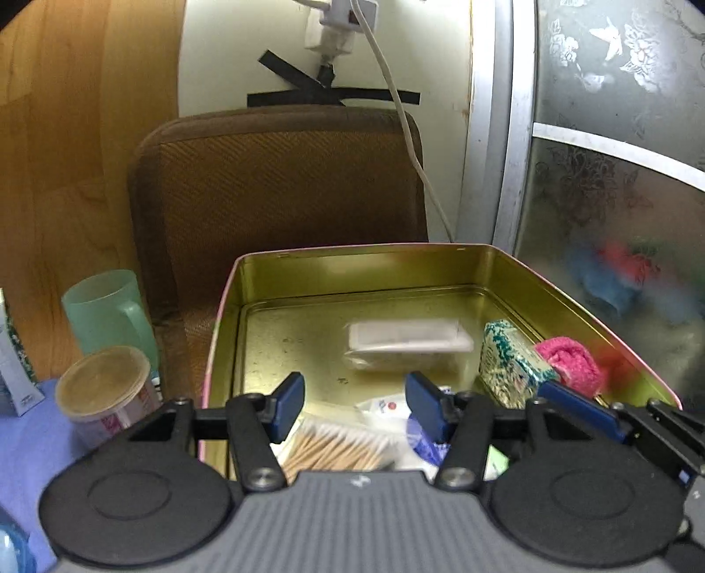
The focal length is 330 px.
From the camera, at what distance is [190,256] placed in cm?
30.3

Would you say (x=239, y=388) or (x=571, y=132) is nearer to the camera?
(x=239, y=388)

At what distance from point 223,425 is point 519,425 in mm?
89

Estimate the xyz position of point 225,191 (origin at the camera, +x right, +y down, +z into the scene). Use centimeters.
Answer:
(-13.7, -11.0, 29.8)

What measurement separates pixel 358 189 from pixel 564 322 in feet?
0.88

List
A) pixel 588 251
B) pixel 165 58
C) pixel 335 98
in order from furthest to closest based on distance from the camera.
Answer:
pixel 588 251, pixel 335 98, pixel 165 58

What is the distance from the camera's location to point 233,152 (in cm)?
28.5

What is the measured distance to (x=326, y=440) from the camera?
18.1 cm

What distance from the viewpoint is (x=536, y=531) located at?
39 mm

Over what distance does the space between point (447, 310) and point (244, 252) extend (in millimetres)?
234

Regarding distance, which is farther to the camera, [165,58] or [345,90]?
[345,90]

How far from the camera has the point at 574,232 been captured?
385mm

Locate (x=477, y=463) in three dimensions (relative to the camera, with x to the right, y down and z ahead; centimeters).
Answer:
(2.5, 3.5, 6.2)

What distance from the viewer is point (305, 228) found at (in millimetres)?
360

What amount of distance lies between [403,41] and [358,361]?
1.334ft

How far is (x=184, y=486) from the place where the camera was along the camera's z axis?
51 mm

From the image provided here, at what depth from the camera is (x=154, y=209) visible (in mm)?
270

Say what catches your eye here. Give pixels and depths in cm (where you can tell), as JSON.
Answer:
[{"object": "fluffy pink cloth", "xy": [570, 363], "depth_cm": 20.7}, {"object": "lidded tub", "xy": [103, 394], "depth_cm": 16.5}, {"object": "green cup", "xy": [108, 310], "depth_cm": 21.2}, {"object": "blue tablecloth", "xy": [31, 445]}, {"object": "clear plastic packet", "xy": [407, 341]}, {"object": "pink tin", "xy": [573, 303], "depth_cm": 25.9}]
